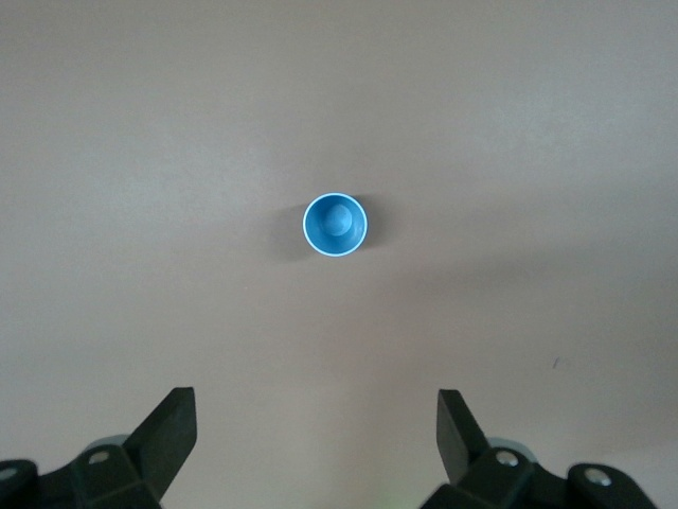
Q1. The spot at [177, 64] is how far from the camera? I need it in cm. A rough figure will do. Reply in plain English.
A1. Seen from the camera, the spot at [177, 64] lies at a depth of 57 cm.

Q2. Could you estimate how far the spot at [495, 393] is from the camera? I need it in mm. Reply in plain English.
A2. The spot at [495, 393] lies at roughly 655 mm from the camera.

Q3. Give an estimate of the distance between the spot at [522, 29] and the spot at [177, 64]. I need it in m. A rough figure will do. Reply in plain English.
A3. A string stretched from the spot at [522, 29] to the spot at [177, 64] would measure 0.49 m.

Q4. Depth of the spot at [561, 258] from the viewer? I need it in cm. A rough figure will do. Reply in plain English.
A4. The spot at [561, 258] sits 62 cm from the camera.

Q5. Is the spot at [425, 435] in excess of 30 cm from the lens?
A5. yes

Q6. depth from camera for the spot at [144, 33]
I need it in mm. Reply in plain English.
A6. In camera coordinates, the spot at [144, 33] has a depth of 564 mm.

